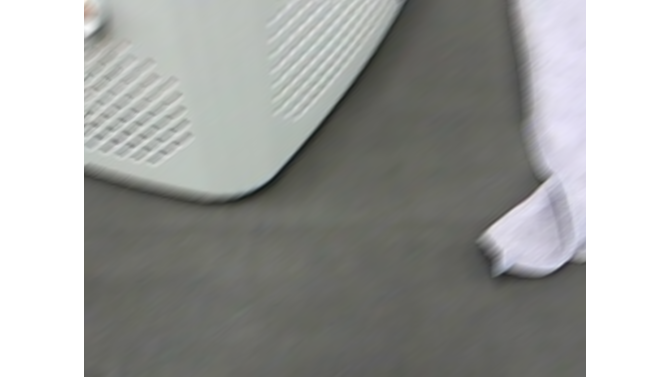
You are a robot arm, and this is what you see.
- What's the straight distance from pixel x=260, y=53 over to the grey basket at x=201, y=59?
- around 1.4 inches
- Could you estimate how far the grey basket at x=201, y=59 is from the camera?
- around 15.8 inches
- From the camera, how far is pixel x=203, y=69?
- around 16.0 inches
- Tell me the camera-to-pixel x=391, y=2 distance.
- around 23.1 inches
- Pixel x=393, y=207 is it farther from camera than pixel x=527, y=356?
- yes
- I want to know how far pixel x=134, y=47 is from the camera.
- around 15.8 inches
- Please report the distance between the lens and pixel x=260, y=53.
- around 16.7 inches
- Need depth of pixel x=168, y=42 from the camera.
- around 15.5 inches
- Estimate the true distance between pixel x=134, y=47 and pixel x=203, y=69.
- around 1.4 inches
